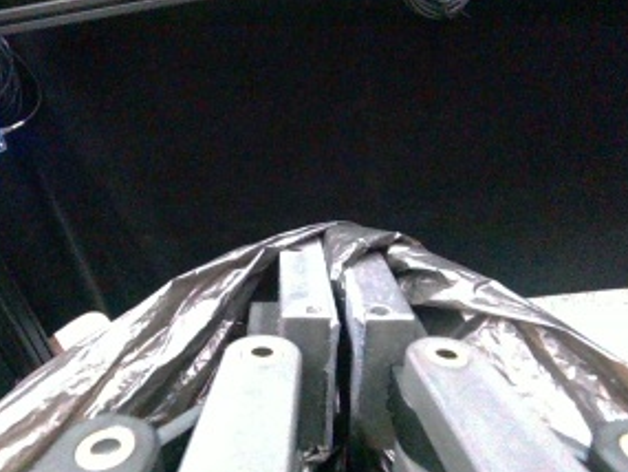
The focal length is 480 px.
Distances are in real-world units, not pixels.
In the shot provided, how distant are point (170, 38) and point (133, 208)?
0.41 m

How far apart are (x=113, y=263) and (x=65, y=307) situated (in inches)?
8.51

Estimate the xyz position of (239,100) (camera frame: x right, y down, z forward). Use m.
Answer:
(-0.156, -0.279, 0.979)

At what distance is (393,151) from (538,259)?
0.46 m

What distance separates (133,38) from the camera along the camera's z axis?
2.993ft

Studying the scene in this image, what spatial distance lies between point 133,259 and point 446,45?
87.5cm

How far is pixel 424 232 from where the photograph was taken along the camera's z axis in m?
1.14

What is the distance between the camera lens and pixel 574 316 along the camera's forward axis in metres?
1.13

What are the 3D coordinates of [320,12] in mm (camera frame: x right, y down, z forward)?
(11, -416, 896)

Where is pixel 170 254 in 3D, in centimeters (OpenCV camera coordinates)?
(-36.5, 4.8, 119.1)

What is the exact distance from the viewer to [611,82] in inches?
38.31

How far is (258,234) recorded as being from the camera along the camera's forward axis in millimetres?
1150

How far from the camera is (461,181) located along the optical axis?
1.08 m

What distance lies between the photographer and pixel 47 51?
0.92 meters

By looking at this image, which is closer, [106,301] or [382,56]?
[382,56]

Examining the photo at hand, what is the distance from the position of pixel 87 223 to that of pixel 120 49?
446 mm

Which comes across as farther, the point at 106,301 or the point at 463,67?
the point at 106,301

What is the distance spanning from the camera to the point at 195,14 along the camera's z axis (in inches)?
35.15

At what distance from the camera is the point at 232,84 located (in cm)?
96.3

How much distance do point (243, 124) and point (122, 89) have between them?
0.856 feet
